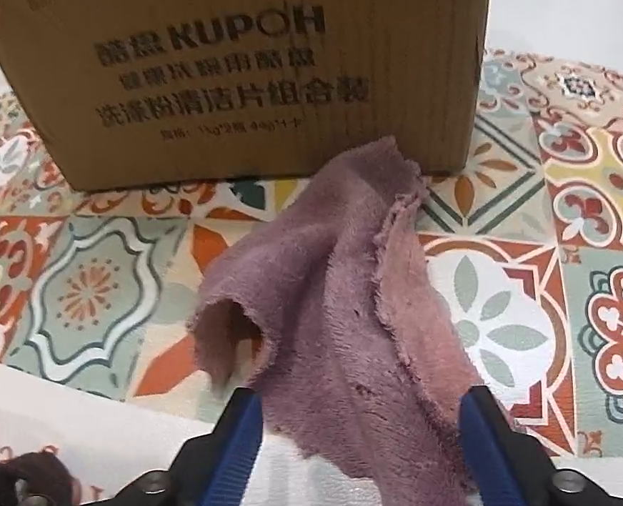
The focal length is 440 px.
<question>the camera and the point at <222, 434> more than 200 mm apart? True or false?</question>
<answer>False.</answer>
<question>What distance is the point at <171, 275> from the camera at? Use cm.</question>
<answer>20.7 cm.</answer>
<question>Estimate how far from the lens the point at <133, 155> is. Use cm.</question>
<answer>22.3 cm.</answer>
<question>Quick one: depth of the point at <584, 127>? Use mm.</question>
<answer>232 mm.</answer>
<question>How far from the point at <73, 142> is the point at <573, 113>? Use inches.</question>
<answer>12.0 in.</answer>
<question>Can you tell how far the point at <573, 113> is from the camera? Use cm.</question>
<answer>24.1 cm.</answer>
